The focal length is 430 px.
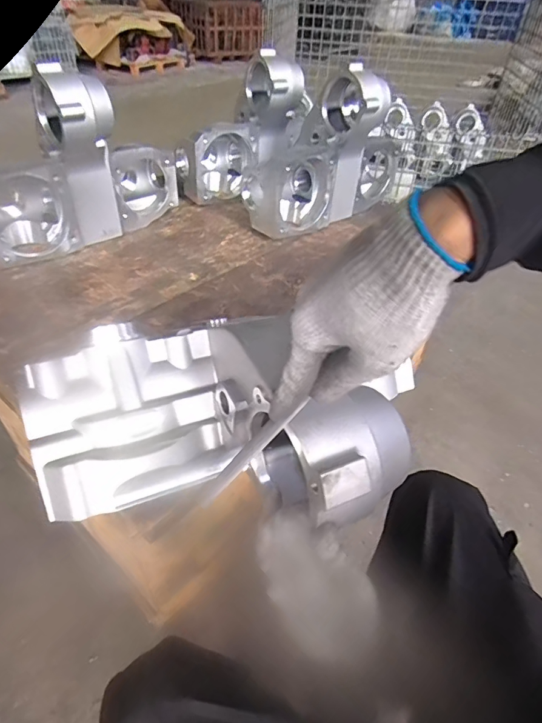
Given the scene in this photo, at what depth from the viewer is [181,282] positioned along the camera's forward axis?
916 millimetres

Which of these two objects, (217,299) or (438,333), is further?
(438,333)

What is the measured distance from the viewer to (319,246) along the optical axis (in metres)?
1.064

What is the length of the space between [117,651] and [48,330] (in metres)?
0.645

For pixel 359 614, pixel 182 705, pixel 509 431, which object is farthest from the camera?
pixel 509 431

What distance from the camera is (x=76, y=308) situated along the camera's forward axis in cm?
82.0

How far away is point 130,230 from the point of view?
1090mm

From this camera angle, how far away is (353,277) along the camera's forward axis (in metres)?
0.255

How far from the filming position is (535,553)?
1113 mm

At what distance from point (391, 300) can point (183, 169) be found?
113.9 cm

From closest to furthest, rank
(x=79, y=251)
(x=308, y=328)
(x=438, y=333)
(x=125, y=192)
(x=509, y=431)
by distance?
1. (x=308, y=328)
2. (x=79, y=251)
3. (x=125, y=192)
4. (x=509, y=431)
5. (x=438, y=333)

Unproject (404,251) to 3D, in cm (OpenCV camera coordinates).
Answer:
(7.1, -5.9, 23.8)

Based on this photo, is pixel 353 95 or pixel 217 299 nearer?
pixel 217 299

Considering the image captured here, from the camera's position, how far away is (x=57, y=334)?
2.477ft

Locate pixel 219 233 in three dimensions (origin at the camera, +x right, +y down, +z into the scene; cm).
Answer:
(-13.2, -32.3, 111.6)

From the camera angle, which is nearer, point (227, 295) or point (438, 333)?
point (227, 295)

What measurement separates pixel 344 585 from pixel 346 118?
1110 millimetres

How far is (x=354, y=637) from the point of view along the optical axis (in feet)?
0.995

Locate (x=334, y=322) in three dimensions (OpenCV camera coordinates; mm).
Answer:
(37, -23, 261)

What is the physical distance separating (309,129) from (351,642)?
1114mm

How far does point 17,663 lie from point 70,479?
68.8cm

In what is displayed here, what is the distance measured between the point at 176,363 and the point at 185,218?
0.820 metres

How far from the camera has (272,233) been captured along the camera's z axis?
1070 millimetres
